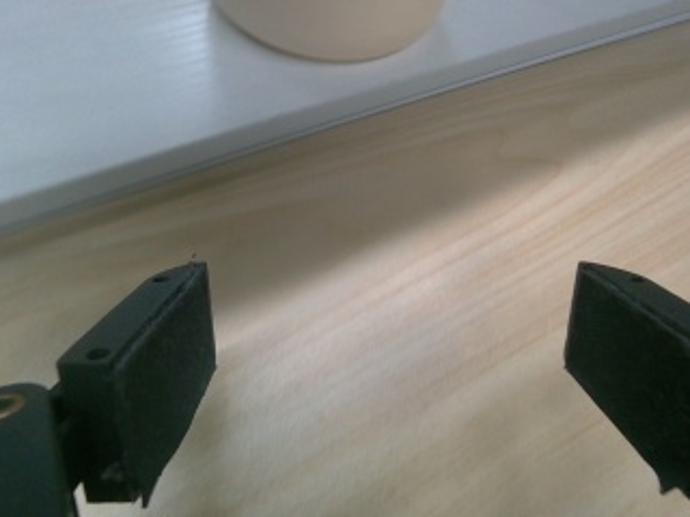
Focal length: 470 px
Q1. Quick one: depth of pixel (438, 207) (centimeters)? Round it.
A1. Approx. 16 cm.

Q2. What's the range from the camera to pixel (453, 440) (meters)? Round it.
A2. Approx. 0.12 m.

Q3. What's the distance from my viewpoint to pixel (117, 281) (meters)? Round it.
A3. Approx. 0.13 m.

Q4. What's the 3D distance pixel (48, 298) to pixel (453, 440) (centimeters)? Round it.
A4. Approx. 11 cm.

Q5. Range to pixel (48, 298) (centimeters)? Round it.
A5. Approx. 12 cm.

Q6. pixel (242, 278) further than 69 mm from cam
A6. Yes.

